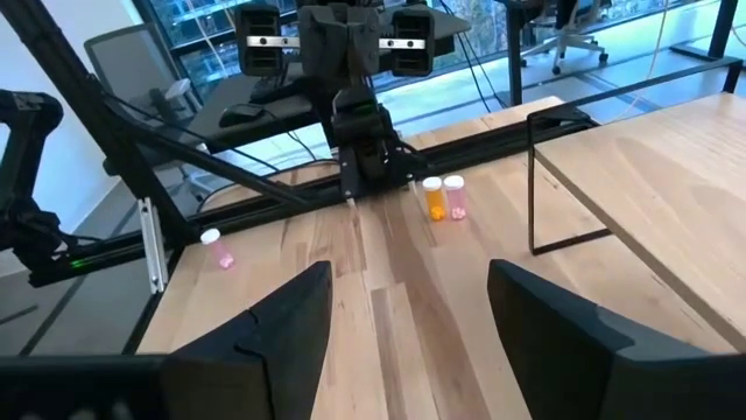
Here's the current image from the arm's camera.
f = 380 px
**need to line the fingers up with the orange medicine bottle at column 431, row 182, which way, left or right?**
Right, no doubt.

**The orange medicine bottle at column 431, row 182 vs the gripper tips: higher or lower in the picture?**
The orange medicine bottle at column 431, row 182 is higher in the picture.

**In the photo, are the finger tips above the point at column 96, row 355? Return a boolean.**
True.

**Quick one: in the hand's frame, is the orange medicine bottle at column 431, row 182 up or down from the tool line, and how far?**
You'd move 9.5 centimetres down.

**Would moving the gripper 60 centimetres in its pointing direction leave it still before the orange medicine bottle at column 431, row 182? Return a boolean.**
false

